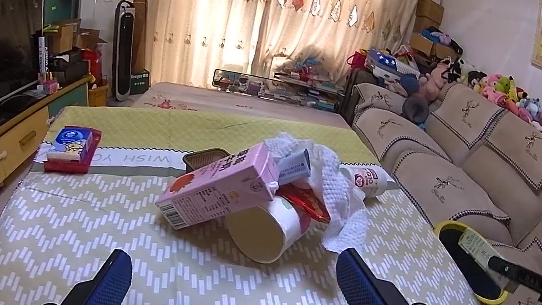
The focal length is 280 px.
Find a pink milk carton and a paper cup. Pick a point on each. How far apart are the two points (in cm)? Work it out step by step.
Pink milk carton: pixel (219, 185), depth ≈ 24.1 cm
Paper cup: pixel (264, 233), depth ≈ 25.3 cm
Offset across the image ≈ 6.0 cm
Depth offset = 25.3 - 24.1 = 1.2 cm
Straight-line distance = √(offset across the image² + depth offset²) = √(6.0² + 1.2²) = 6.1 cm
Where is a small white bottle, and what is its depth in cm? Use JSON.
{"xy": [368, 178], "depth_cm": 37.2}
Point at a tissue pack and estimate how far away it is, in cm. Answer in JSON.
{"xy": [71, 149], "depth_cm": 33.2}
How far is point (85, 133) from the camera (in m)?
0.373
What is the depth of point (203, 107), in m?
2.055
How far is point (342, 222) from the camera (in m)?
0.250
